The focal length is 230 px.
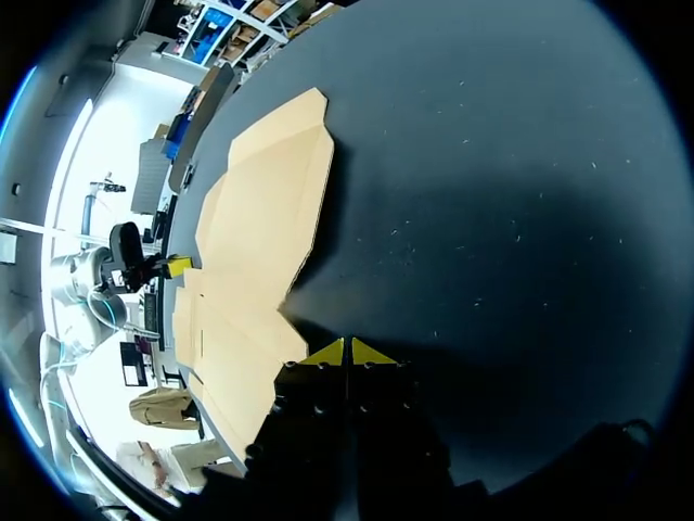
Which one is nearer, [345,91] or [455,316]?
[455,316]

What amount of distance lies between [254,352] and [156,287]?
56.32 inches

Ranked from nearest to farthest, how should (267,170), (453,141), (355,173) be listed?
(453,141)
(355,173)
(267,170)

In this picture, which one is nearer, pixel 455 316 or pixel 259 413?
pixel 455 316

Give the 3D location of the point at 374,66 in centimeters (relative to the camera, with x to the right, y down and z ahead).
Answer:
(1.9, -14.8, 12.7)

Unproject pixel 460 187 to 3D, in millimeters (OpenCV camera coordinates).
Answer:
(47, -31, 86)

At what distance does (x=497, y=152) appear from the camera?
2.98 inches

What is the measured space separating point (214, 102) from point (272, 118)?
204.5cm

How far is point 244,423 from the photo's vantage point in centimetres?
17.5

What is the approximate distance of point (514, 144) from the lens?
0.230 ft

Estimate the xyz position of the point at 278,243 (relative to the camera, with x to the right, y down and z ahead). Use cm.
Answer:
(-5.1, -1.2, 15.7)

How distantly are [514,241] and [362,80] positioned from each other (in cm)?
15.1

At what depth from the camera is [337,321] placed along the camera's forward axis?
11.7cm

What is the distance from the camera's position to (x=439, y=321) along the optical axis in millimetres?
85

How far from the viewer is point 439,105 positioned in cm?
9.4

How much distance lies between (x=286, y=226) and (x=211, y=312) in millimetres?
171

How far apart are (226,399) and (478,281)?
11.00 inches

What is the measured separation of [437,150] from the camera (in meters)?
0.094

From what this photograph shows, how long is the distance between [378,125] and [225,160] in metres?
0.286

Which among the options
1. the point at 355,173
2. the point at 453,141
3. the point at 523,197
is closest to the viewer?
the point at 523,197

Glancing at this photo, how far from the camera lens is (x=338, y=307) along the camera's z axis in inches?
4.66

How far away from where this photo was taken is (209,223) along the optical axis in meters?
0.267
